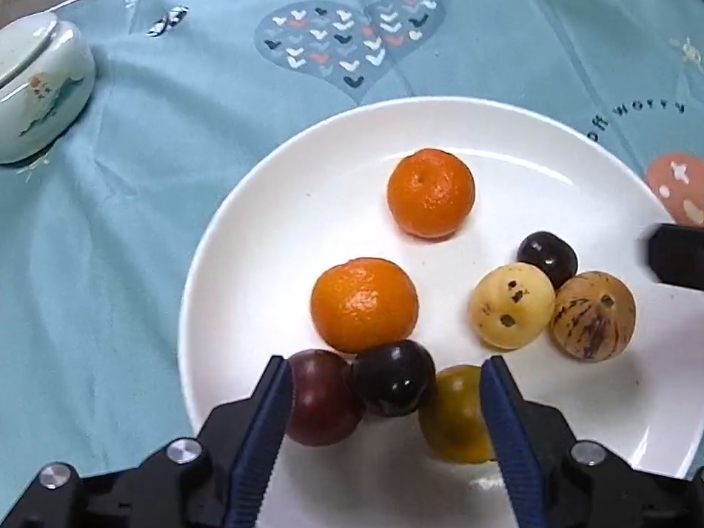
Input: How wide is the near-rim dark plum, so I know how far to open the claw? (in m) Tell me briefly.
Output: Just about 0.031 m.
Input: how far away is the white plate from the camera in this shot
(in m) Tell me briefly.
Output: Approximately 0.163 m.
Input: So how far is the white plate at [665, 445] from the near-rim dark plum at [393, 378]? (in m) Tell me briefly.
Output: It's about 0.131 m.
